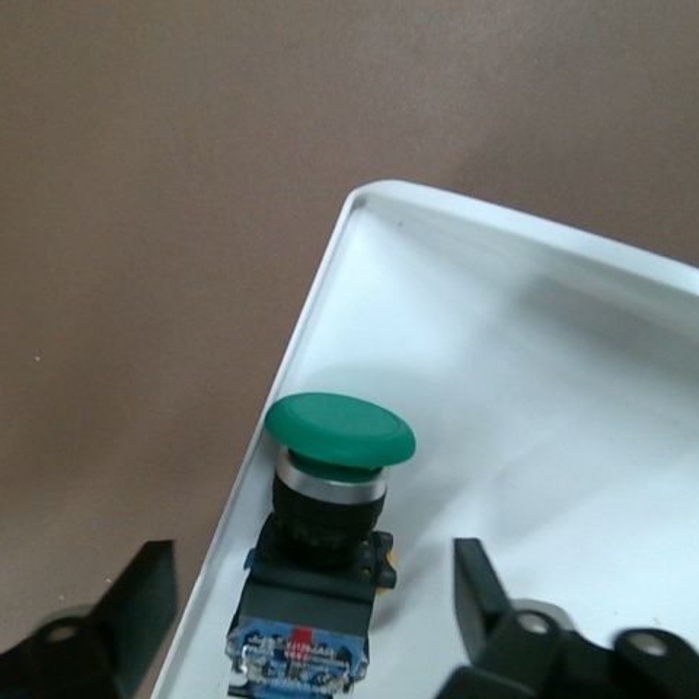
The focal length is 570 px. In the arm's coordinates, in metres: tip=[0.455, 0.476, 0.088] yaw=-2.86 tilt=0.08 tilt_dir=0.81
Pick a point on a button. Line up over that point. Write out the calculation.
Button: pixel (326, 542)
Going straight down, the gripper lands at: (313, 556)
Error right in the picture ≈ 0.007 m
Error up in the picture ≈ 0.020 m
Picture right, in the arm's axes = (cos(yaw), sin(yaw)) = (cos(-2.86), sin(-2.86)) = (-0.961, -0.278)
Picture up, in the arm's axes = (-sin(yaw), cos(yaw)) = (0.278, -0.961)
Move = error right × picture right + error up × picture up = 0.007 × (-0.961, -0.278) + 0.020 × (0.278, -0.961) = (-0.001, -0.021) m
New position = tip + move = (0.455, 0.476) + (-0.001, -0.021) = (0.454, 0.455) m
Length of the move = √((-0.001)² + (-0.021)²) = 0.021 m
Already lined up (within 0.02 m)? 0.021 ≥ 0.02, so no
